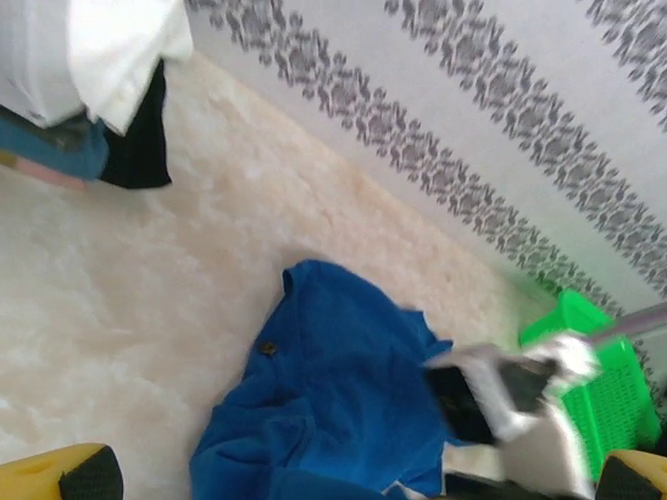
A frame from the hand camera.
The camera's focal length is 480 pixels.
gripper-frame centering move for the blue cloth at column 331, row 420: 2.2 centimetres left; 19.2 centimetres down.
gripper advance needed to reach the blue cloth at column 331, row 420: 24.1 centimetres.
